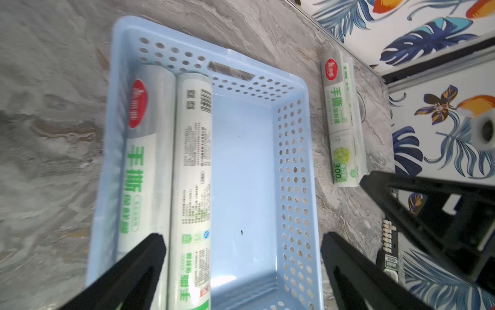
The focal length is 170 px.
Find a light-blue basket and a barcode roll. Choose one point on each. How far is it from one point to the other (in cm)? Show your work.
Light-blue basket: pixel (265, 244), depth ~ 29.1 cm
Barcode roll: pixel (189, 248), depth ~ 18.8 cm
Gap in the image plane ~ 10.8 cm
Depth gap = 29.1 - 18.8 = 10.3 cm
Distance = sqrt(gap in the image plane**2 + depth gap**2) = sqrt(10.8**2 + 10.3**2) = 14.9 cm
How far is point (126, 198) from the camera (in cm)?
16.8
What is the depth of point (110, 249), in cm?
15.2
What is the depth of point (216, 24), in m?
0.300
